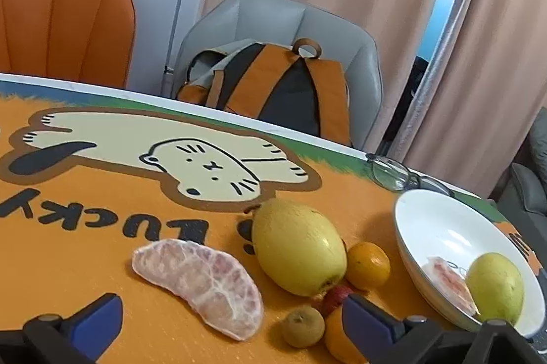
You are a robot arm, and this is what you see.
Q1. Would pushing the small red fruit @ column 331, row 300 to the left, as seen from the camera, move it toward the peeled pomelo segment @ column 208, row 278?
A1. yes

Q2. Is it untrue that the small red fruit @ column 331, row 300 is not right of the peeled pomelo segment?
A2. yes

